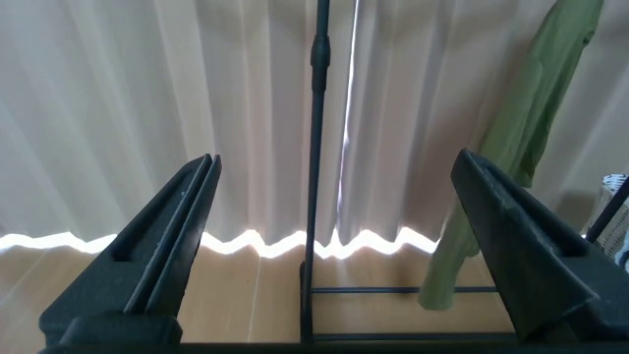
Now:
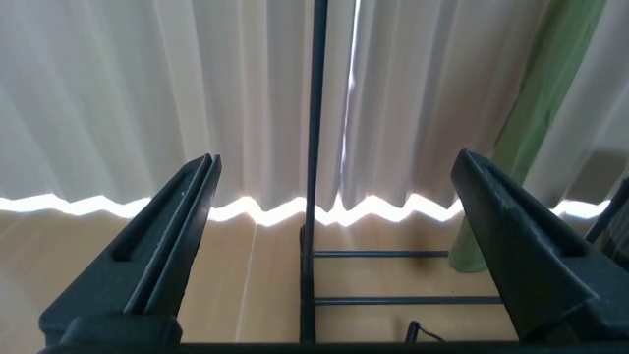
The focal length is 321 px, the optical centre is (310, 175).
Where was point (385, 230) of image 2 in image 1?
[378, 264]
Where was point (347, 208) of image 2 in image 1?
[343, 243]
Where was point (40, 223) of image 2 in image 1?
[60, 260]
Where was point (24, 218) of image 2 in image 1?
[44, 256]
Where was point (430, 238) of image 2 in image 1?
[420, 271]
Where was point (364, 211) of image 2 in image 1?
[359, 245]
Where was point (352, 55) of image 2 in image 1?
[346, 115]
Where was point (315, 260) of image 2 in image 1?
[314, 295]
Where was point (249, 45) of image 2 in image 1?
[253, 108]
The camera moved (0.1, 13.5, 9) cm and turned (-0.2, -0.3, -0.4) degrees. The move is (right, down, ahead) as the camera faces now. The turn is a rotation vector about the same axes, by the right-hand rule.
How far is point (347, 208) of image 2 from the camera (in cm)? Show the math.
In image 1: (343, 243)
Lens distortion: small
With the camera's turn undone = (343, 243) rotated by (0.2, 0.3, 0.4) degrees = (344, 242)
Shift in y = 242 - 208 = 34 px
Pixels from centre = 242 - 175 = 67 px
Depth = (focal length * move down - pixels from centre * move ahead) / shift = (321 * 13.5 - 67 * 9) / 34 = (4333.5 - 603) / 34 = 3730.5 / 34 = 109.7 cm
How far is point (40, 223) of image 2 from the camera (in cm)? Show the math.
In image 1: (60, 260)
Lens distortion: small
With the camera's turn undone = (60, 260) rotated by (0.2, 0.3, 0.4) degrees = (62, 257)
Shift in y = 257 - 223 = 34 px
Pixels from centre = 257 - 175 = 82 px
Depth = (focal length * move down - pixels from centre * move ahead) / shift = (321 * 13.5 - 82 * 9) / 34 = (4333.5 - 738) / 34 = 3595.5 / 34 = 105.8 cm
